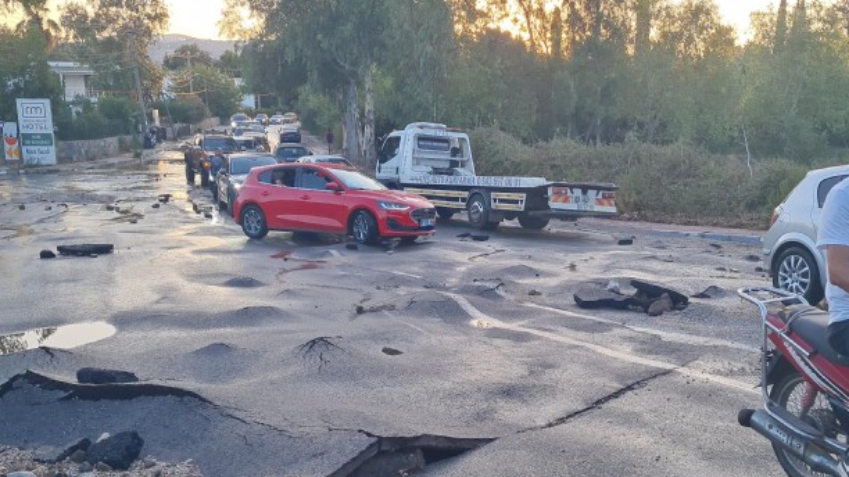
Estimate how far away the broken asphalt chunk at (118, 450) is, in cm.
597.3
